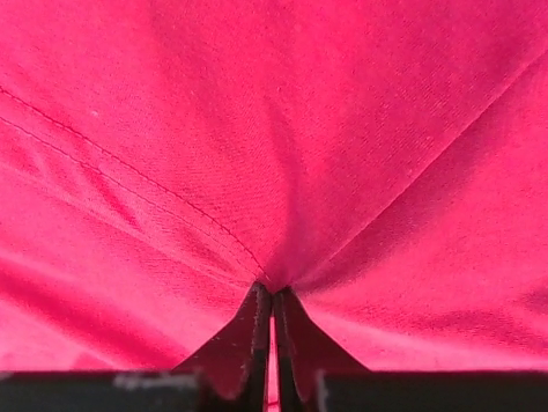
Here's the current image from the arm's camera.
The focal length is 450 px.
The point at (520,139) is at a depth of 10.4 centimeters.
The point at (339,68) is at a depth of 10.4 centimeters.
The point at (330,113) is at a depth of 11.0 centimeters.
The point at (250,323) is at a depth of 10.5 centimeters.
